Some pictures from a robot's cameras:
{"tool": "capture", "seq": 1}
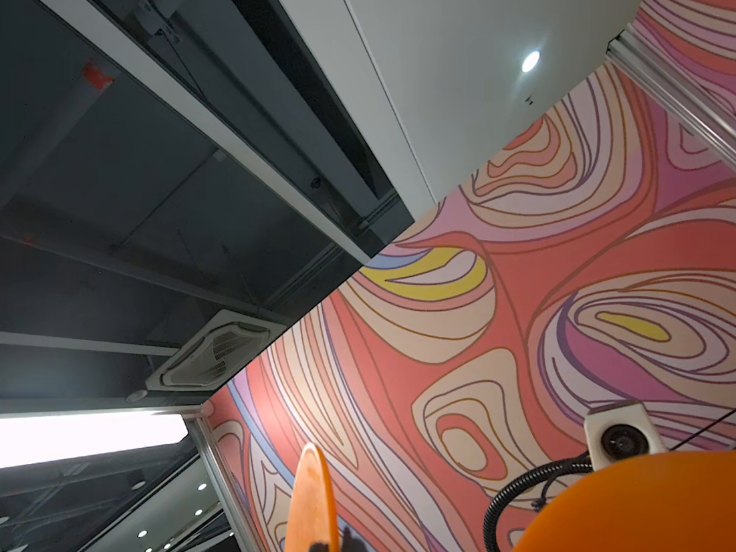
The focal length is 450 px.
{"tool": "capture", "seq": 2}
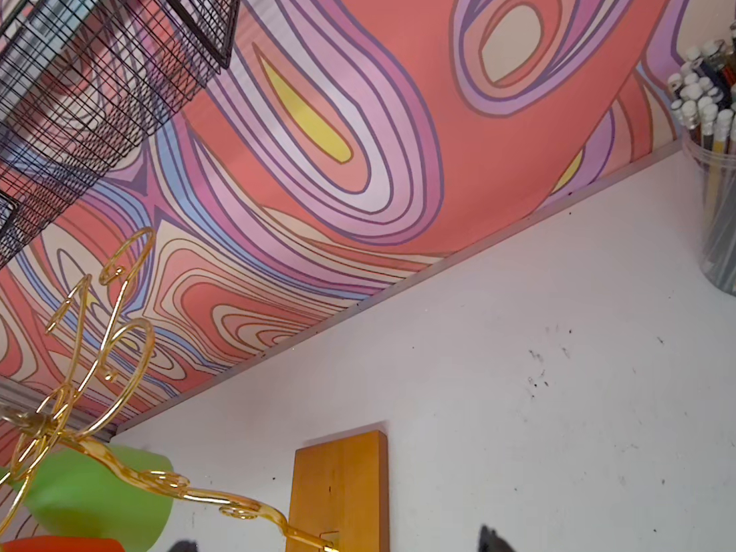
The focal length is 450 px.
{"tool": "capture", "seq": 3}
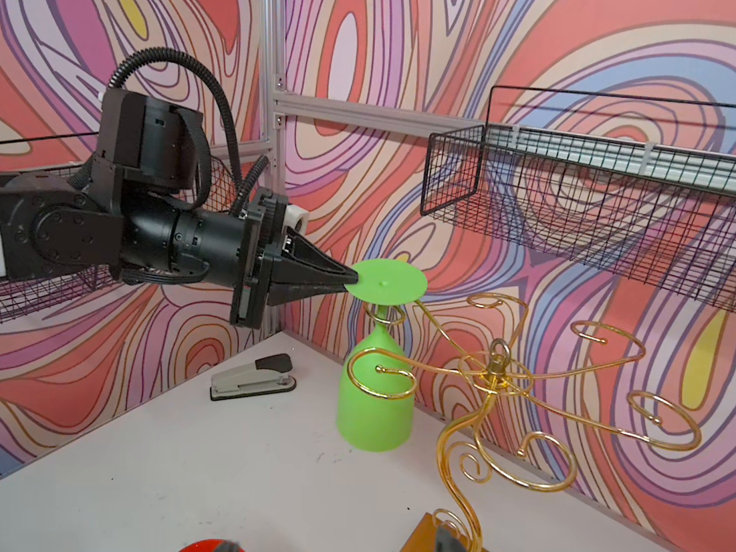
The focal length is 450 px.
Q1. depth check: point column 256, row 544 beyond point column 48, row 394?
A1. No.

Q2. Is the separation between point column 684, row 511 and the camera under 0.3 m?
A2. No.

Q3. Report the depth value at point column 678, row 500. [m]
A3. About 0.63 m.

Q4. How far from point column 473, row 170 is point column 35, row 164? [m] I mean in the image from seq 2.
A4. About 0.51 m.

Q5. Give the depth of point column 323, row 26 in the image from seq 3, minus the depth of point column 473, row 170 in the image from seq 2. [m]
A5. 0.25 m.

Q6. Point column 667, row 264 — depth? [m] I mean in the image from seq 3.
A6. About 0.59 m.

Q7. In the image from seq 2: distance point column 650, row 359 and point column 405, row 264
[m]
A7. About 0.31 m.

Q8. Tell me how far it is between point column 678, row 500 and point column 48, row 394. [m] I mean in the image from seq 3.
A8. About 0.94 m.

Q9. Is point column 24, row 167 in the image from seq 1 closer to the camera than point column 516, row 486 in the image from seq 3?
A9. No.

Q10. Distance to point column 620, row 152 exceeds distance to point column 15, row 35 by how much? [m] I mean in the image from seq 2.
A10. About 0.16 m.

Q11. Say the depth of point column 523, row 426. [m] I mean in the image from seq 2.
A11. About 0.42 m.

